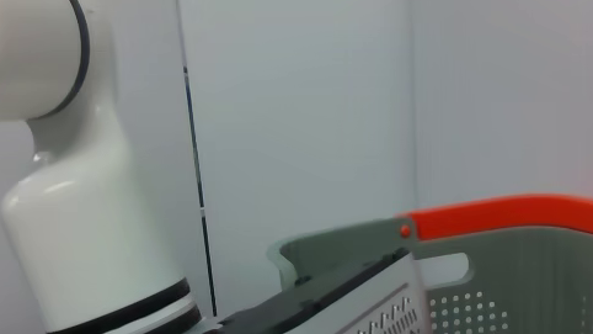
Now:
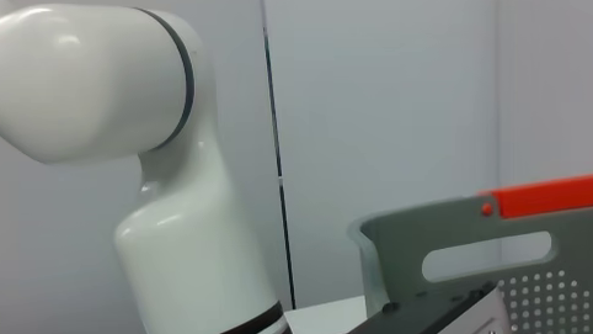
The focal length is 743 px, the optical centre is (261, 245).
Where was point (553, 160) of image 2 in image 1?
[468, 186]
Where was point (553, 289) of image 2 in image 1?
[471, 310]
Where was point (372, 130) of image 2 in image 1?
[292, 157]
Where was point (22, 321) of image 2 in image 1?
out of view
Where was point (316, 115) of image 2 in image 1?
[237, 142]
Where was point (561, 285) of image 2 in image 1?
[479, 306]
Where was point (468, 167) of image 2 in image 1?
[387, 193]
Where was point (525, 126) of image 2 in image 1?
[441, 152]
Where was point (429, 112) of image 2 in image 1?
[349, 140]
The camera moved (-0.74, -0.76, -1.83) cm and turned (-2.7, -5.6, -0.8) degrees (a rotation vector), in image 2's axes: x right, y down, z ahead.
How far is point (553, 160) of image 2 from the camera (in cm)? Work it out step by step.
Same point in image 1: (468, 186)
Lens distortion: small
Corrected for the turn = (468, 186) rotated by (2.7, 5.6, 0.8) degrees = (551, 152)
Shift in y = 152 - 160 = -8 px, too small to triangulate
Depth ≈ 80.7 cm
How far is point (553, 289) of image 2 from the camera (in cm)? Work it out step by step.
Same point in image 1: (471, 310)
Lens distortion: small
Corrected for the turn = (471, 310) rotated by (2.7, 5.6, 0.8) degrees = (550, 280)
Shift in y = 280 - 289 = -9 px, too small to triangulate
Depth ≈ 60.9 cm
